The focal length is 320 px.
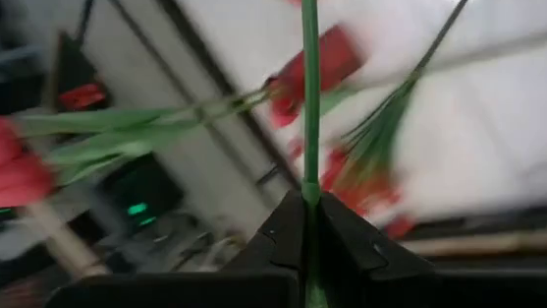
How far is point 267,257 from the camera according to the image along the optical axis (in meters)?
0.063

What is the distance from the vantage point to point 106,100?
8.422ft

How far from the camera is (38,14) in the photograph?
251.6 cm

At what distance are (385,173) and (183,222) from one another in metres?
2.786

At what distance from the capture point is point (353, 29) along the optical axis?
32.0cm

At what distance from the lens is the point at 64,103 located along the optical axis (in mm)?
2332

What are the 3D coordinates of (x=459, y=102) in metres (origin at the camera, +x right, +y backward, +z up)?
(0.178, -0.298, 0.049)

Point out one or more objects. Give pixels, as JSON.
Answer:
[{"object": "green stem", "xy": [307, 91]}]

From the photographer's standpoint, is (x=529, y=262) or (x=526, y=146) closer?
(x=526, y=146)

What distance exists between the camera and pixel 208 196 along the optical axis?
2.520 meters

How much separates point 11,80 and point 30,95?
382 millimetres

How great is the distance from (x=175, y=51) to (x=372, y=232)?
1.944 meters

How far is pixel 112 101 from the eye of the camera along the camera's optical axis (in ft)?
8.497

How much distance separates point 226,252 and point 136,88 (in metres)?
1.572

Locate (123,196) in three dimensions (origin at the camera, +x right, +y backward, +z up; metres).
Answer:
(-1.155, -2.466, -0.325)

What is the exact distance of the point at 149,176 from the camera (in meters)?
2.610

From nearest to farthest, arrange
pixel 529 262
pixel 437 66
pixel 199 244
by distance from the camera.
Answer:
1. pixel 437 66
2. pixel 529 262
3. pixel 199 244

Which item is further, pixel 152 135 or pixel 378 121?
pixel 378 121
